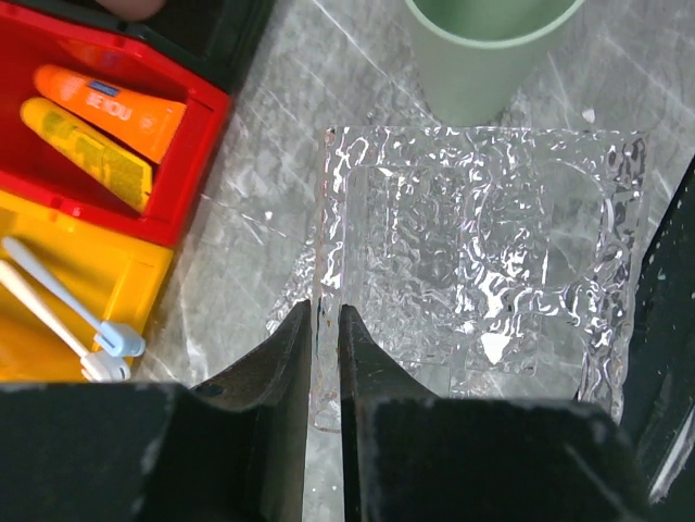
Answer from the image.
Input: Is it the point at (x=239, y=447) or the point at (x=331, y=200) that's closer to the camera?
A. the point at (x=331, y=200)
B. the point at (x=239, y=447)
Output: B
Input: distance from camera to the point at (x=580, y=54)?
A. 99.2 centimetres
B. 54.8 centimetres
C. 30.3 centimetres
D. 16.7 centimetres
Output: C
Input: From the camera, how far is the point at (x=384, y=226)?
A. 5.7 centimetres
B. 8.9 centimetres
C. 13.8 centimetres
D. 21.4 centimetres
Output: C
Input: distance camera the point at (x=320, y=123)
A. 33.0 centimetres
B. 17.4 centimetres
Output: A
Input: Please report the distance between the lens and the point at (x=645, y=251).
A. 28.8 centimetres
B. 13.8 centimetres
Output: A
